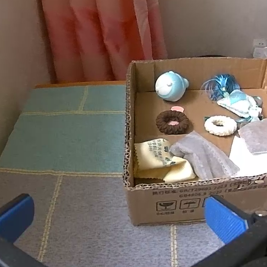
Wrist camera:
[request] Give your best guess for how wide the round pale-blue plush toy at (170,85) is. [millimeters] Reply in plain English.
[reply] The round pale-blue plush toy at (170,85) is roughly 49 millimeters across.
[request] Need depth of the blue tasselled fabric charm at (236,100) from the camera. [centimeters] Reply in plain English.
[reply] In camera coordinates, the blue tasselled fabric charm at (236,100) has a depth of 38.8 centimeters.
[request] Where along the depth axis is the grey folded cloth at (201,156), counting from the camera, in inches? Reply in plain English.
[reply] The grey folded cloth at (201,156) is at a depth of 12.0 inches.
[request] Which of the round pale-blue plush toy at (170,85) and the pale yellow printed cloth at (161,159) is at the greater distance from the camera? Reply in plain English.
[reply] Checking the round pale-blue plush toy at (170,85) against the pale yellow printed cloth at (161,159), the farther from the camera turns out to be the round pale-blue plush toy.
